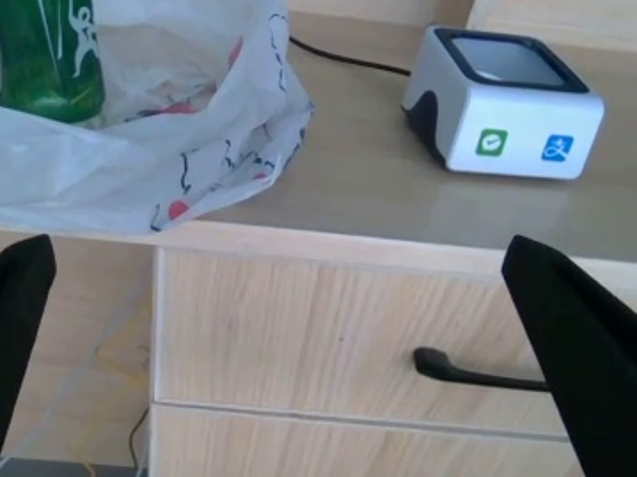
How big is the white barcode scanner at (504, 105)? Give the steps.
Real span ≈ 13.0 cm
Edge pixels: (406, 93), (601, 117)
Span in the image = √((601 - 406)² + (117 - 93)²) = 196 px
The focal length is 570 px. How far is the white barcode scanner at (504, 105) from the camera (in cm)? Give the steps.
Distance = focal length · real span / span in the image = 570 · 13.0 / 196 = 37.8 cm
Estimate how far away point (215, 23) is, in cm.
45.5
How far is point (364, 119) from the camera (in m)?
0.419
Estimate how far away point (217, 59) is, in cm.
44.2
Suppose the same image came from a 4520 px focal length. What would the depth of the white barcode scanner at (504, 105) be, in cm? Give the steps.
Distance = focal length · real span / span in the image = 4520 · 13.0 / 196 = 299.8 cm
